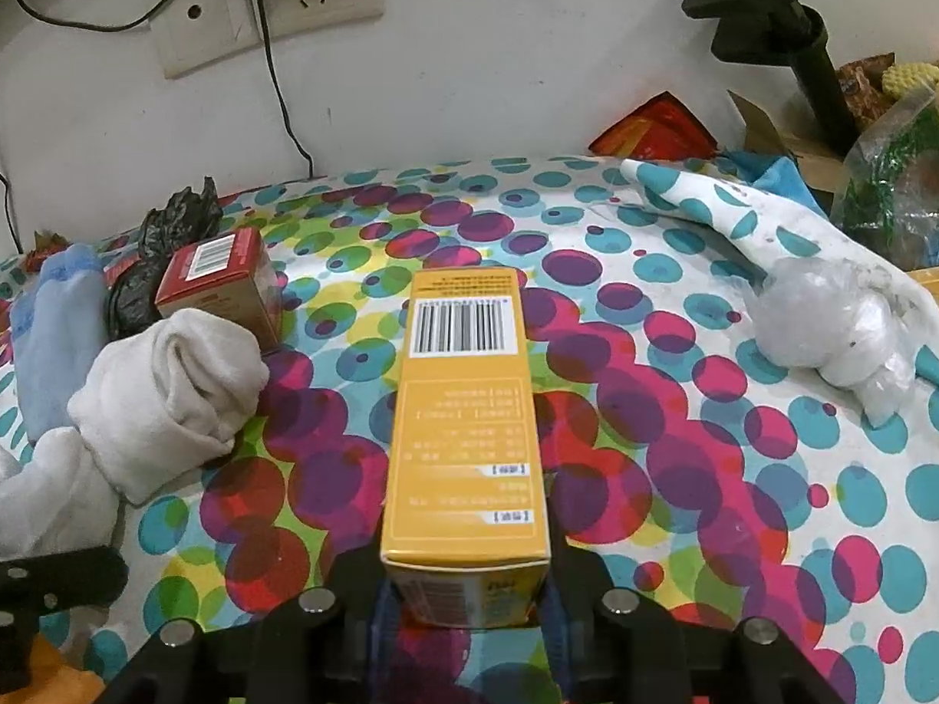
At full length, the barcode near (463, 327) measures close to 2.5 cm.
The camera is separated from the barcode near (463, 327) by 11.2 cm.
